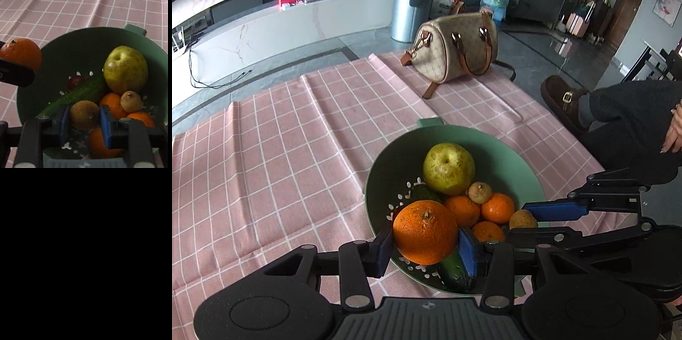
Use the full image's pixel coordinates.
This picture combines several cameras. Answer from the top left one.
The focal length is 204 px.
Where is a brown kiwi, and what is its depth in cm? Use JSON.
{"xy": [84, 114], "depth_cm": 12.8}
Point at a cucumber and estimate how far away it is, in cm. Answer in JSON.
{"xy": [77, 95], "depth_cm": 24.8}
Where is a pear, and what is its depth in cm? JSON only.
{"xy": [125, 69], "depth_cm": 24.3}
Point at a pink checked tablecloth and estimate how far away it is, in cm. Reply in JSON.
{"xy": [88, 0], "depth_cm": 48.0}
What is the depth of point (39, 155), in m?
0.06
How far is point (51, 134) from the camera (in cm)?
8.9
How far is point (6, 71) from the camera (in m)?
0.15
